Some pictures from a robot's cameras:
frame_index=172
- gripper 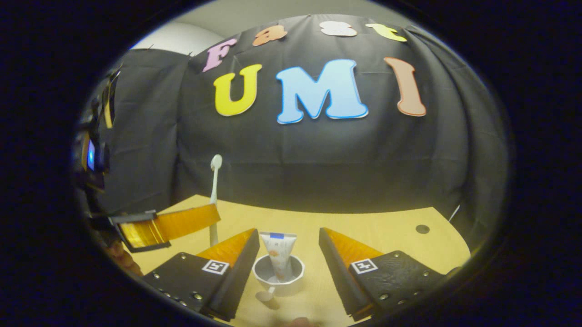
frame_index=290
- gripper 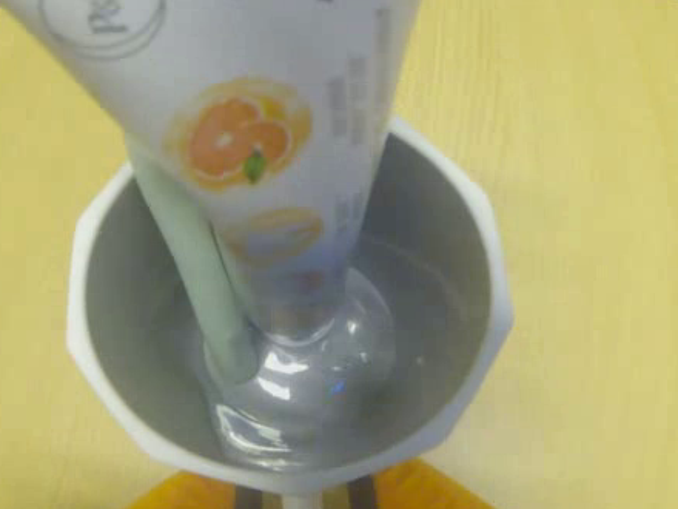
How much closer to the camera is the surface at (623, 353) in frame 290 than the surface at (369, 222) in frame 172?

180 mm

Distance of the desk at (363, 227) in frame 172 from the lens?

332 mm

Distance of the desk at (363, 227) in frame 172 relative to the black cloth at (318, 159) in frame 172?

289 mm

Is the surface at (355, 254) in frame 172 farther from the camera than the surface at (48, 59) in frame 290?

no

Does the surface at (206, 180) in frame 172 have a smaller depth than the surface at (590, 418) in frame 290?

no

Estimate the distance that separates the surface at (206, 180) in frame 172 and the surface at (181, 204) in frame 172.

250 mm

